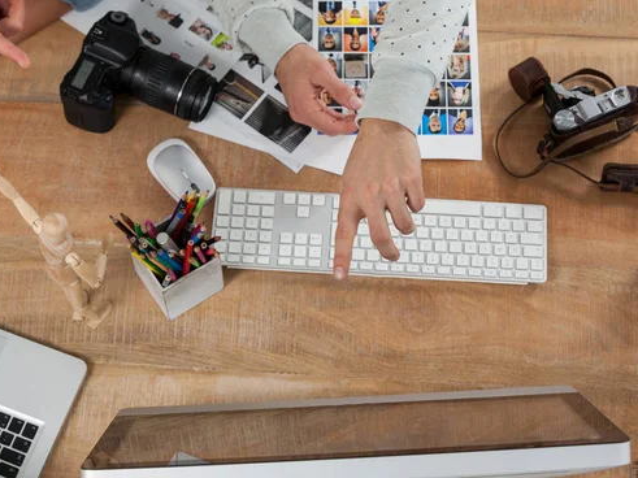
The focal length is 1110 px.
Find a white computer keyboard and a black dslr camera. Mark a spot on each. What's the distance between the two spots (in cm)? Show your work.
White computer keyboard: at (421, 251), depth ≈ 137.9 cm
Black dslr camera: at (130, 77), depth ≈ 140.0 cm
Gap across the image ≈ 42.4 cm
Depth gap = 140.0 - 137.9 = 2.1 cm
Total distance = √(gap across the image² + depth gap²) = √(42.4² + 2.1²) = 42.5 cm
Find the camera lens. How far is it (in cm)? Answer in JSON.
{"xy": [169, 85], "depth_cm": 139.7}
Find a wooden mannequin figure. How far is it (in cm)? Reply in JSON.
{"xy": [61, 255], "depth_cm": 121.3}
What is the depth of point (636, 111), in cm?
140.1
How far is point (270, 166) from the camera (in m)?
1.426
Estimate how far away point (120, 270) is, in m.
1.391
